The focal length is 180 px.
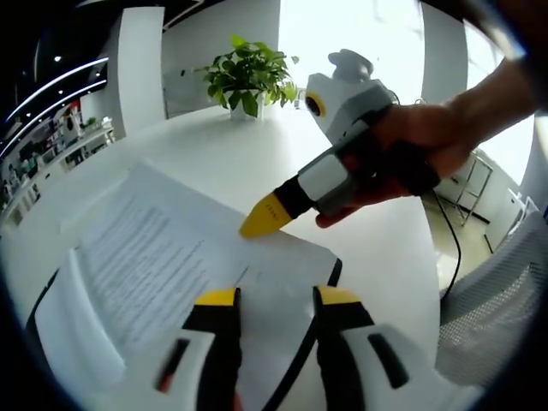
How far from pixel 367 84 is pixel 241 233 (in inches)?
6.46

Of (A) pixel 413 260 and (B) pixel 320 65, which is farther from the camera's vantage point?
(B) pixel 320 65

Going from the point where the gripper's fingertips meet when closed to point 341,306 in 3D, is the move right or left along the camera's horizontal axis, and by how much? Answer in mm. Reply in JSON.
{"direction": "right", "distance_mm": 33}

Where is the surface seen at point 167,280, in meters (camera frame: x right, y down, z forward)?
(-0.097, 0.067, 0.130)

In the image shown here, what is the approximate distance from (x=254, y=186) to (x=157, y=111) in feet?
9.38

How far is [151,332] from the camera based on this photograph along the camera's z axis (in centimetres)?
8.9

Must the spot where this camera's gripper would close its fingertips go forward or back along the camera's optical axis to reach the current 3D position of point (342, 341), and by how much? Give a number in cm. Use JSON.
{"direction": "back", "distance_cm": 5.9}

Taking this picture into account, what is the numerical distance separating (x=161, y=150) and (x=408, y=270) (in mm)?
580

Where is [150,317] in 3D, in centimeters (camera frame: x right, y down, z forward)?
(-10.3, 9.1, 9.9)

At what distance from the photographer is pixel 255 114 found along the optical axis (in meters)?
0.56

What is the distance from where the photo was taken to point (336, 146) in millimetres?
113

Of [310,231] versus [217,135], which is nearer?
[310,231]

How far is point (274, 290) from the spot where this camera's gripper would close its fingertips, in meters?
0.02

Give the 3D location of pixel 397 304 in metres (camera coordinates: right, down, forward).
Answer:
(0.115, 0.094, 0.123)

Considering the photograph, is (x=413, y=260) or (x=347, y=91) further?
(x=413, y=260)

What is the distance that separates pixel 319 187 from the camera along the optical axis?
0.384ft

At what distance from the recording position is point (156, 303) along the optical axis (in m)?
0.11

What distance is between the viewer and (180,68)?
6.738 ft

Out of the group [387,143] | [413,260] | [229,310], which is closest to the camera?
[229,310]

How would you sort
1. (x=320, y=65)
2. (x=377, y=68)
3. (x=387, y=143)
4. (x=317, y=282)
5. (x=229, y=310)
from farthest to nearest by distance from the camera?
1. (x=320, y=65)
2. (x=377, y=68)
3. (x=317, y=282)
4. (x=387, y=143)
5. (x=229, y=310)

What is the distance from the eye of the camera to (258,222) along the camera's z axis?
0.454 feet

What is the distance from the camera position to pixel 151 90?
1.75 metres

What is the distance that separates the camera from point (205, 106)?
95.69 inches

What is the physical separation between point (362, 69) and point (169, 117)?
12.244 feet

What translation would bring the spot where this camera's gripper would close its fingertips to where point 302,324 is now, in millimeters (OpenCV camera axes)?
(16, 29, -5)

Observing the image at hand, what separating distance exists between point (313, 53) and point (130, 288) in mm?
2452

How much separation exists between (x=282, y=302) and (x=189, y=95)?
326.5 centimetres
